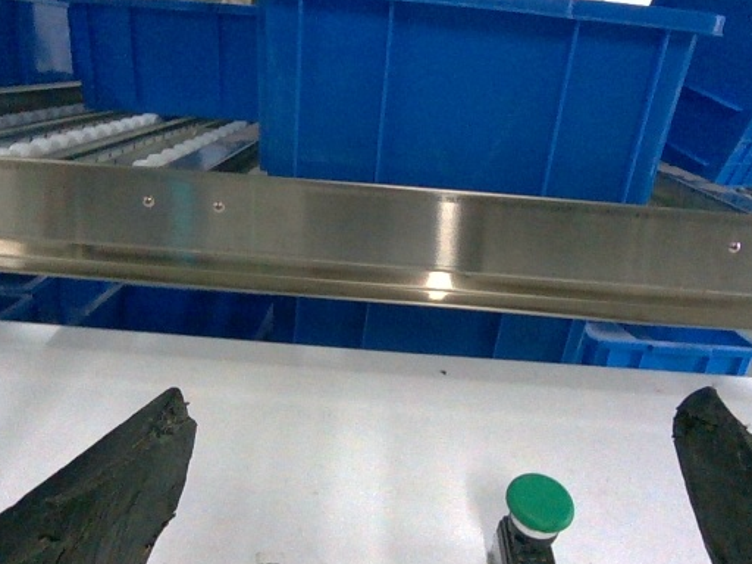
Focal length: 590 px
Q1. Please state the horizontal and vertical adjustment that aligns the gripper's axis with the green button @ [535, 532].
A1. 7.4 cm to the right, then 20.7 cm down

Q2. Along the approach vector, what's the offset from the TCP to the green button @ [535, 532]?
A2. About 13.0 cm

